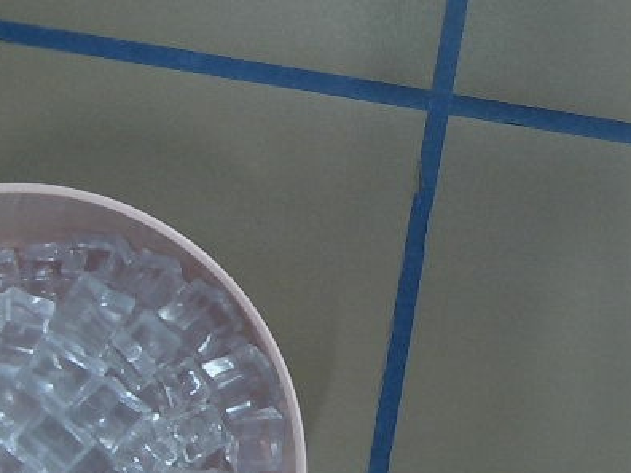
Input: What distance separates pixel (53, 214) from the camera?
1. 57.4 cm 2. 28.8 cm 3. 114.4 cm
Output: 2
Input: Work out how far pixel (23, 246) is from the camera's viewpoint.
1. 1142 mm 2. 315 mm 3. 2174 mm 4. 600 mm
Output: 2
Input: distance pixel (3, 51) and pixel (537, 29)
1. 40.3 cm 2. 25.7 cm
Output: 2
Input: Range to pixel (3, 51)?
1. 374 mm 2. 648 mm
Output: 1
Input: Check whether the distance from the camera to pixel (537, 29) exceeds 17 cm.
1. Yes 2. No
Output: 1
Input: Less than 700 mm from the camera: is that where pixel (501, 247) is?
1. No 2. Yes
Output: 2
